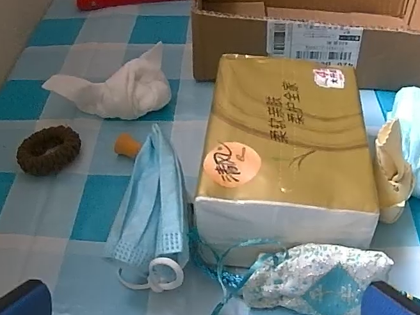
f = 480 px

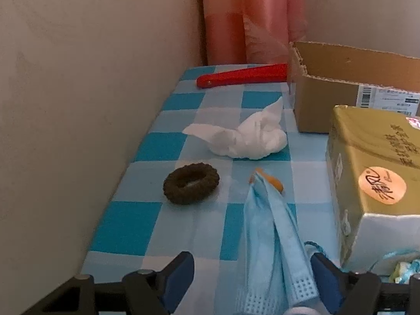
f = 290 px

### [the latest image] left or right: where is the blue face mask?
right

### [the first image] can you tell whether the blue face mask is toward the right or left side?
left

